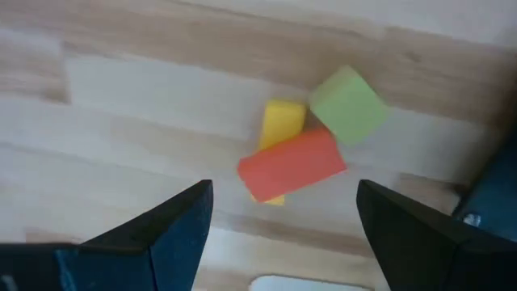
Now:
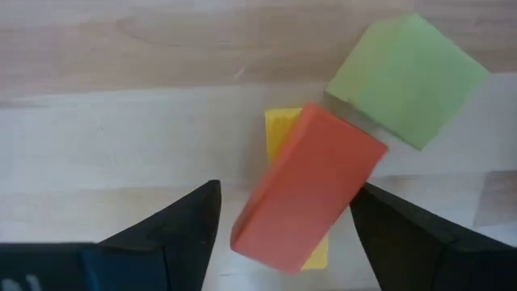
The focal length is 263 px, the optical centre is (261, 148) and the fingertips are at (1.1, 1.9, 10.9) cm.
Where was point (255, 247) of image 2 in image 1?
[251, 179]
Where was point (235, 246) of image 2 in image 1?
[239, 171]
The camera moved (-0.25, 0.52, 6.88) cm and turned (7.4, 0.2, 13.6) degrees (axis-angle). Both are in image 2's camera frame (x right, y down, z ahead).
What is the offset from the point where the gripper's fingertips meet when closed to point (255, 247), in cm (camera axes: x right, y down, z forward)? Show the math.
Same point in image 1: (251, 179)
Lens distortion: small
Without the rotation = (251, 179) rotated by (-7.4, -0.2, -13.6) degrees = (262, 216)
Shift in y = 216 - 247 = -31 px
Pixels from centre = 216 - 148 = 68 px
Depth = (focal length * move down - pixels from centre * move ahead) / shift = (263 * 0.52 - 68 * 6.88) / (-31) = (136.76 - 467.84) / (-31) = -331.08 / (-31) = 10.7 cm
Right of the camera = (x - centre x) * depth / focal length = (255 - 261) * 10.7 / 263 = -0.2 cm
Down from the camera = (y - centre y) * depth / focal length = (247 - 148) * 10.7 / 263 = 4.0 cm
Offset = (right, down, depth) - fingertips = (-0.2, 4.0, 10.7) - (1.1, 1.9, 10.9) = (-1.3, 2.1, -0.2) cm
Between the fingers? no
